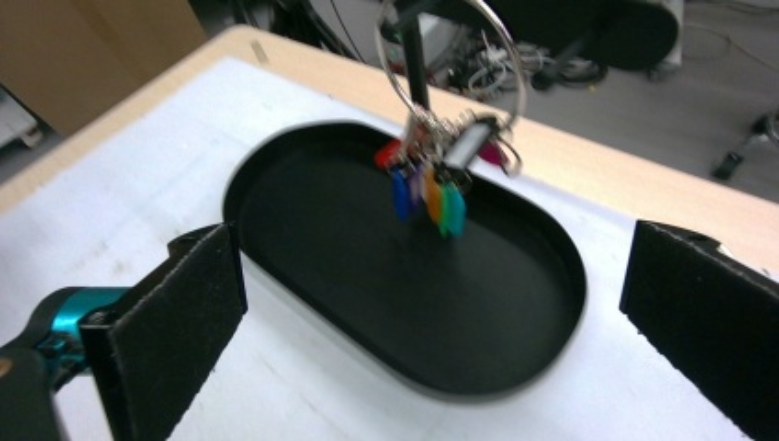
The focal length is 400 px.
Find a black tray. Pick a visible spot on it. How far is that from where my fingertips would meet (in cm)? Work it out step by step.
Where the fingertips would meet: at (420, 243), depth ≈ 11.2 cm
Black tray: at (513, 359), depth ≈ 25.5 cm
Forward = object depth - fingertip depth = 25.5 - 11.2 = 14.3 cm
Right of the fingertips ≈ 7.1 cm
Down from the fingertips ≈ 8.3 cm
Total distance = sqrt(forward^2 + right^2 + down^2) = sqrt(14.3^2 + 7.1^2 + 8.3^2) = 18.0 cm
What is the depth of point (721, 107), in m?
1.19
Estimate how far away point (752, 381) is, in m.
0.06
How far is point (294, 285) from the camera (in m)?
0.30
